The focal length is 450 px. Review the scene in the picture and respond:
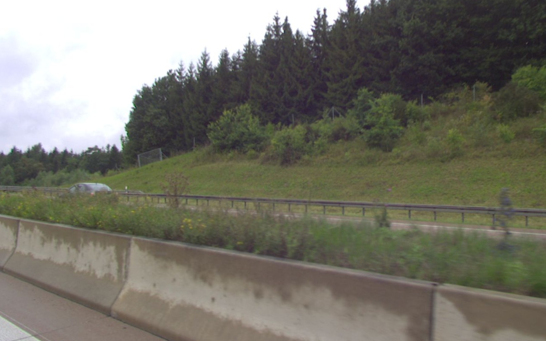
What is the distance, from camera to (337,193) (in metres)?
32.9

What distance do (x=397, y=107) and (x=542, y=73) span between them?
467 inches

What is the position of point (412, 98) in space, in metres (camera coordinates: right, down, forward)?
(15.33, -7.64, 48.75)

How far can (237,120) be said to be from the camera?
168ft

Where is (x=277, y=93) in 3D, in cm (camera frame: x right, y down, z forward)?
(61, -956, 5747)

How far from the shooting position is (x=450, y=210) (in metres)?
20.5

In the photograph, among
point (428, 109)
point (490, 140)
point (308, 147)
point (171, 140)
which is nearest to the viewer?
point (490, 140)

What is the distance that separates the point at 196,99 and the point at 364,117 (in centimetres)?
3073

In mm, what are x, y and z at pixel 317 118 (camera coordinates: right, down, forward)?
(5408, -6140, 54588)

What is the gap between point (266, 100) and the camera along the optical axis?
56776 millimetres

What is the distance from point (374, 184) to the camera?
105 feet

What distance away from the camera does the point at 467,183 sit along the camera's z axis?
89.5 ft

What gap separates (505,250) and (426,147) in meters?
33.1

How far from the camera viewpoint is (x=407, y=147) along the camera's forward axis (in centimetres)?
3631

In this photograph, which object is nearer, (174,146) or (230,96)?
(230,96)

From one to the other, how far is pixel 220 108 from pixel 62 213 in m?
56.8

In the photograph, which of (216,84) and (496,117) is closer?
(496,117)

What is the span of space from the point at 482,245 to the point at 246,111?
187 feet

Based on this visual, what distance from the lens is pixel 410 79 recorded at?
47075 millimetres

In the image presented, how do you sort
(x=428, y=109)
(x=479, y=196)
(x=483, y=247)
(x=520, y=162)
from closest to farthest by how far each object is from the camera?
(x=483, y=247) → (x=479, y=196) → (x=520, y=162) → (x=428, y=109)

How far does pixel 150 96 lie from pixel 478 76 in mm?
48020

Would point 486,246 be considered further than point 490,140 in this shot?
No

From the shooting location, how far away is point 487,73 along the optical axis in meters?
43.5
